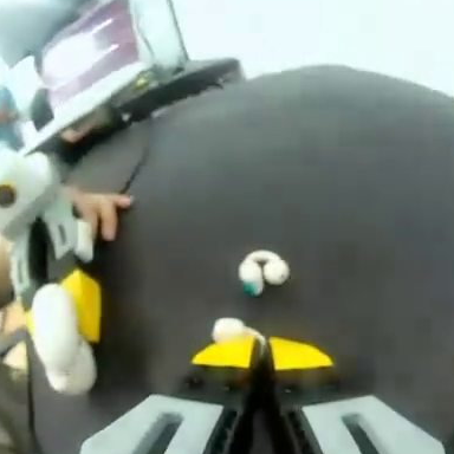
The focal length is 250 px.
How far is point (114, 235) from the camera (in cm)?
20.9
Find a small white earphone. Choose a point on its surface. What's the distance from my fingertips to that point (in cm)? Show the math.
Where the fingertips would meet: pixel (283, 324), depth ≈ 12.8 cm
Small white earphone: pixel (264, 266), depth ≈ 14.8 cm
Forward = object depth − fingertip depth = 14.8 − 12.8 = 2.0 cm
Right of the fingertips ≈ -1.1 cm
Down from the fingertips ≈ -2.9 cm
Straight-line distance = √(forward² + right² + down²) = √(2.0² + (-1.1)² + (-2.9)²) = 3.7 cm
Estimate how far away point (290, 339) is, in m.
0.117
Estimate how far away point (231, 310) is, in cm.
13.6
